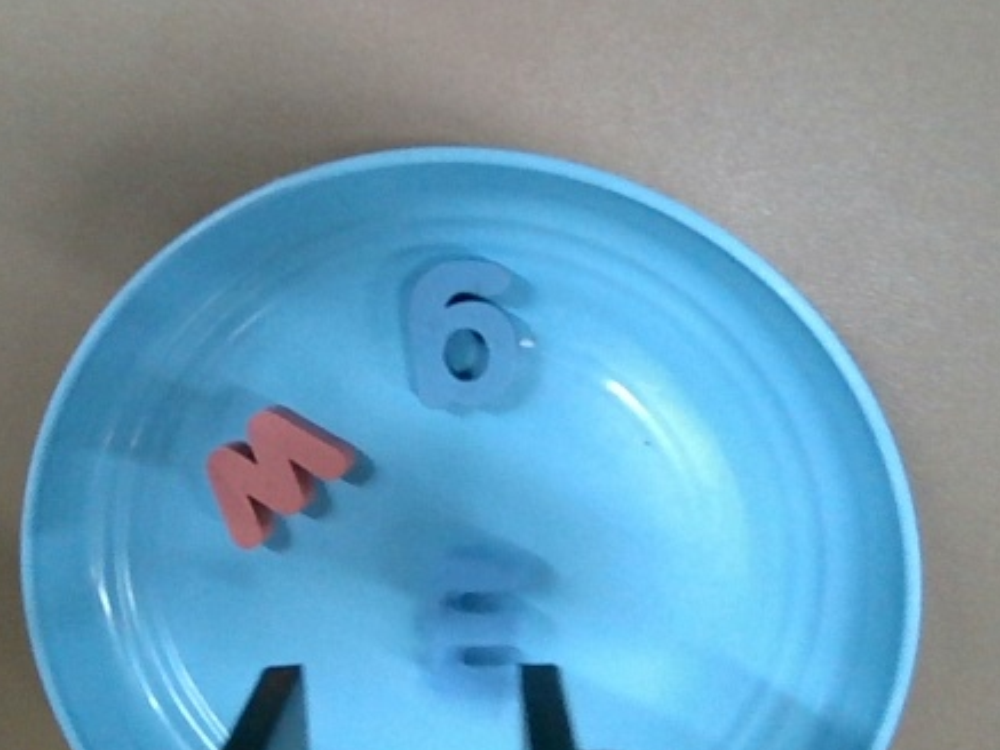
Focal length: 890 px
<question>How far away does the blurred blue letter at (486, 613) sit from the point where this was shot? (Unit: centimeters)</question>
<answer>21.3 centimeters</answer>
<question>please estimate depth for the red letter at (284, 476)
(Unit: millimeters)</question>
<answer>205 millimeters</answer>
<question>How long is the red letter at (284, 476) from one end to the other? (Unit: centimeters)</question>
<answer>3.2 centimeters</answer>
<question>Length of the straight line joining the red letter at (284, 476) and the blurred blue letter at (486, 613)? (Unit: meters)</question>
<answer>0.058 meters</answer>
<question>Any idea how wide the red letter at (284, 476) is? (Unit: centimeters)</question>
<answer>2.1 centimeters</answer>
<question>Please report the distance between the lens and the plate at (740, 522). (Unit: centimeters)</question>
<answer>20.3 centimeters</answer>
